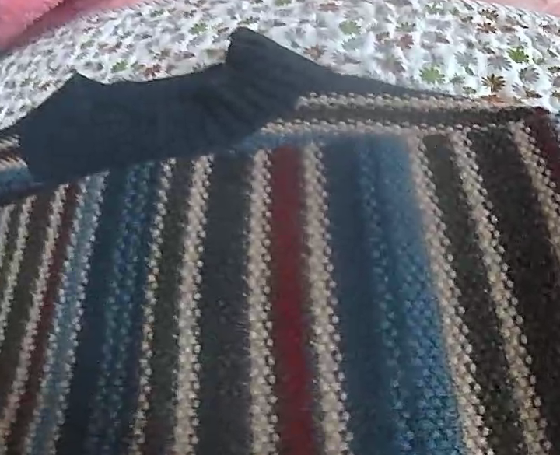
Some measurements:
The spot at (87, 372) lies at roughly 17.5 centimeters from the camera.
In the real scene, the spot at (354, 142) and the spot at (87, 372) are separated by 14.7 centimeters, point to point.
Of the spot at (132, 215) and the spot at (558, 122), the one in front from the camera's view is the spot at (558, 122).
